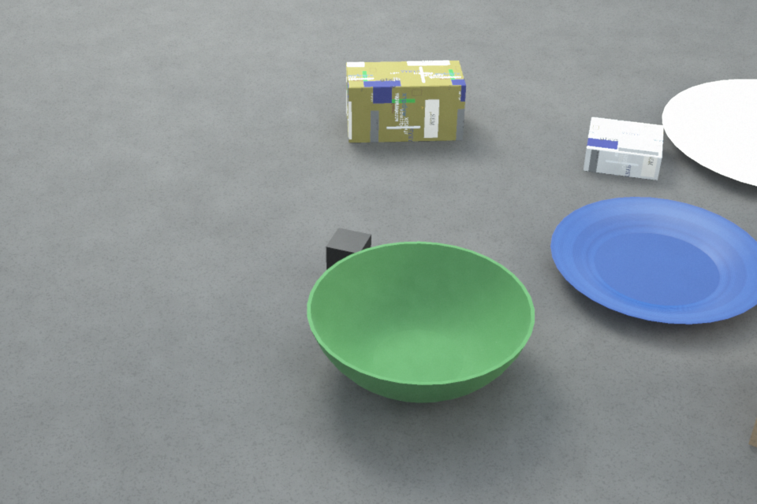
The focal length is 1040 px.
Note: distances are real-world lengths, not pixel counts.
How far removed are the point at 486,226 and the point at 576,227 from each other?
0.292 feet

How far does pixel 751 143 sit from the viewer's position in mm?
1172

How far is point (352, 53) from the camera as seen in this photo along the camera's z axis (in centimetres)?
136.7

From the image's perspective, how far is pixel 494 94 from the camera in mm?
1273

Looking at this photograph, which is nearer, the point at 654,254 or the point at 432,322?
the point at 432,322

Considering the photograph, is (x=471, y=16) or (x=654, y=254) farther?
(x=471, y=16)

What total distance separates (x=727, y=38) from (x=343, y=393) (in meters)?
0.867

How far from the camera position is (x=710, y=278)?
0.966 meters

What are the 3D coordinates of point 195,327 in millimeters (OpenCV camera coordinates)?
(-160, 67, 907)

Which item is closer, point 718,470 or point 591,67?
point 718,470

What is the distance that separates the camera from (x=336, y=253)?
0.952 metres

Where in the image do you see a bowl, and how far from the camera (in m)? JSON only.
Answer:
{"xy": [420, 320], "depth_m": 0.909}

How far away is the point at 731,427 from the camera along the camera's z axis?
2.672 ft

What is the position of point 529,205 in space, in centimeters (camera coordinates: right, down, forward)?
(15.6, -4.8, 107.1)

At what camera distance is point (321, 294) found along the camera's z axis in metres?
0.864

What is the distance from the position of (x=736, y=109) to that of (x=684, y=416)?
0.544 m

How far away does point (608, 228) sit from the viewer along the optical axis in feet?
3.357

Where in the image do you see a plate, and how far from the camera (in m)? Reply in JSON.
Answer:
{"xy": [658, 260], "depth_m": 0.988}

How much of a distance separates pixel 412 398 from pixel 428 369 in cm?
7.7
